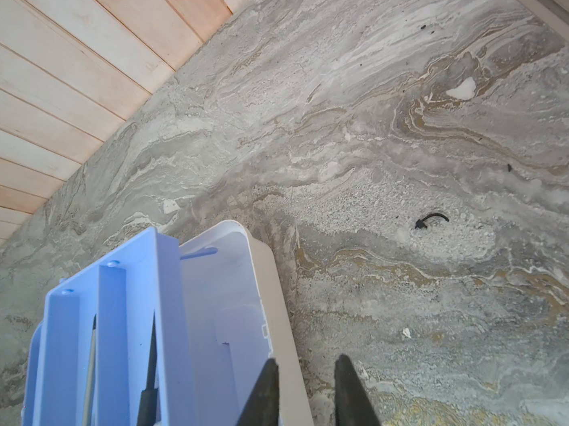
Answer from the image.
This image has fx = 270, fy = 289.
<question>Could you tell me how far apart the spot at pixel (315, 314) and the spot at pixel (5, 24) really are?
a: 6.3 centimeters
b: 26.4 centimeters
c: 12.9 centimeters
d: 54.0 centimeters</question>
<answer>d</answer>
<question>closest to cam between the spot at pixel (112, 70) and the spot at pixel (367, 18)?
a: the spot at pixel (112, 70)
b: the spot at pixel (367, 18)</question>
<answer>b</answer>
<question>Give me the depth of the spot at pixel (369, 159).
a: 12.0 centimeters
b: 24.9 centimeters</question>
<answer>b</answer>
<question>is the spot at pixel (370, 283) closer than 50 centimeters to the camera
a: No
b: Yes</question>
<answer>b</answer>
